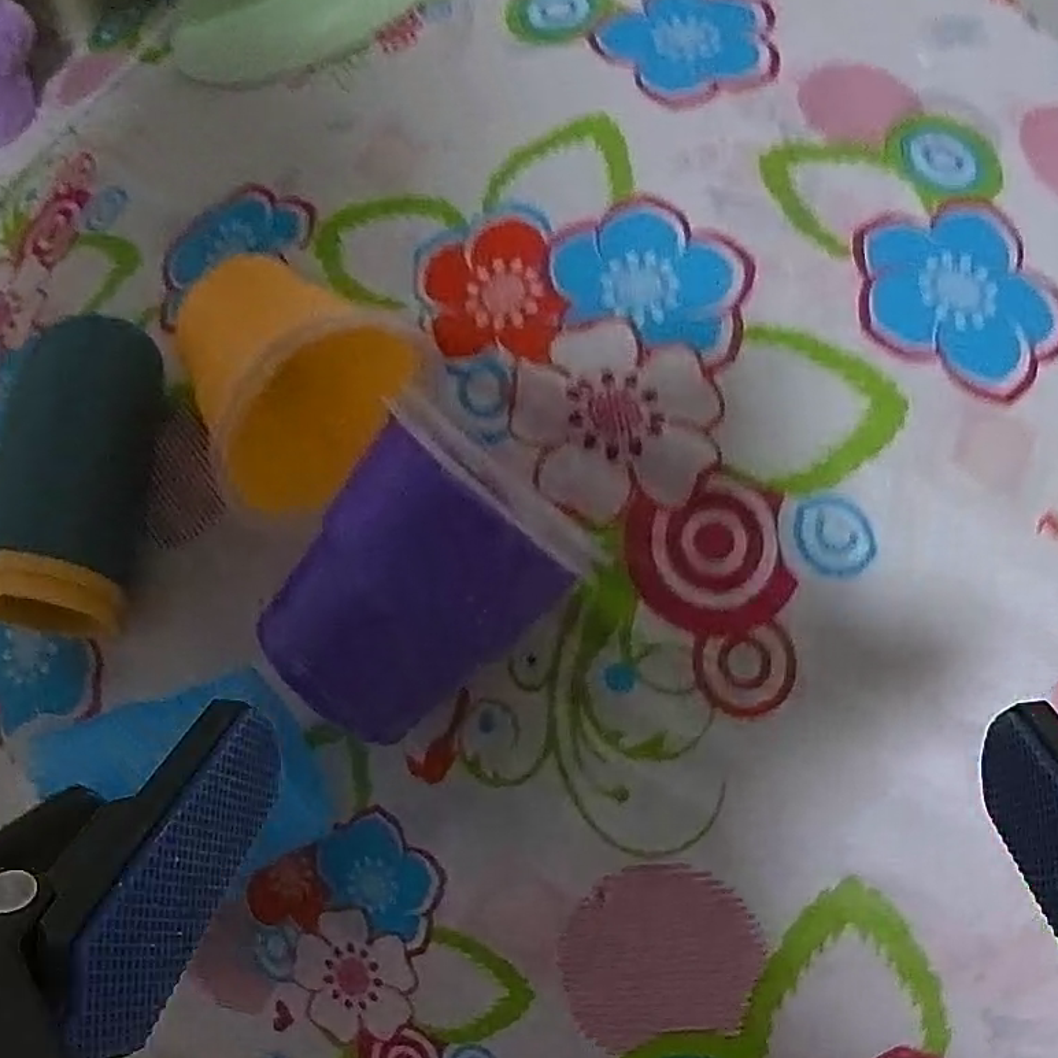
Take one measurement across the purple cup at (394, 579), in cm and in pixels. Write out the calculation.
Real size ≈ 5.7 cm
Edges: (322, 522), (495, 659)
Apparent size = √((495 - 322)² + (659 - 522)²) = 221 px
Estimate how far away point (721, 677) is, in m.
0.237
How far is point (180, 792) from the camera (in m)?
0.083
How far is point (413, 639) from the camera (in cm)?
19.9
